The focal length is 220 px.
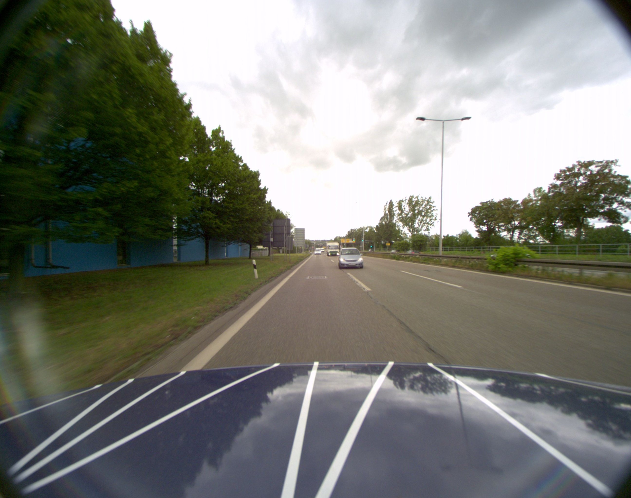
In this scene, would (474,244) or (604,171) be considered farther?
(474,244)

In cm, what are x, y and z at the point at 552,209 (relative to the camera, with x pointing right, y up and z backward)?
(2913, 515, -2743)

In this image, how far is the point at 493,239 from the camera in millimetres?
42661

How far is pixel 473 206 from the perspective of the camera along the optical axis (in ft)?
148

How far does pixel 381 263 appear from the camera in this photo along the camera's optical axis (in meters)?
21.9

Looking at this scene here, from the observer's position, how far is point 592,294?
6713 millimetres

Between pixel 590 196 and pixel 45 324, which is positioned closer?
pixel 45 324

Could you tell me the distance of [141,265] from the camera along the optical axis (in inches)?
744

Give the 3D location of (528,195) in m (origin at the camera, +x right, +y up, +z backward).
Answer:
(38.72, 10.30, -40.53)

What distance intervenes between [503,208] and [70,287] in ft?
168

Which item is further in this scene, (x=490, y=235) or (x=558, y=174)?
(x=490, y=235)

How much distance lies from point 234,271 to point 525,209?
4791 centimetres

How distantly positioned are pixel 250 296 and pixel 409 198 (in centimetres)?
7418

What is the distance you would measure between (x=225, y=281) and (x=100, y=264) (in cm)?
1125

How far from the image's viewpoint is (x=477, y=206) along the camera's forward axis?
4505 centimetres

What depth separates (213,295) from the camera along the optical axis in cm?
796

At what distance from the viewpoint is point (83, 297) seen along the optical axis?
7559mm

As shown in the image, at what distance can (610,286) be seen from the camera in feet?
22.7

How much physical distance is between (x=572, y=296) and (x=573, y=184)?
33.9 m

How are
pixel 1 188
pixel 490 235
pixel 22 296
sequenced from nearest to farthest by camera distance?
1. pixel 1 188
2. pixel 22 296
3. pixel 490 235

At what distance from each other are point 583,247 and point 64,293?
167 ft

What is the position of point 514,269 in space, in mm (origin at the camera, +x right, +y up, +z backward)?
(9574, -888, -10718)

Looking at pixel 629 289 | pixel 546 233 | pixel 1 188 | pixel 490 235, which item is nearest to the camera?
pixel 1 188
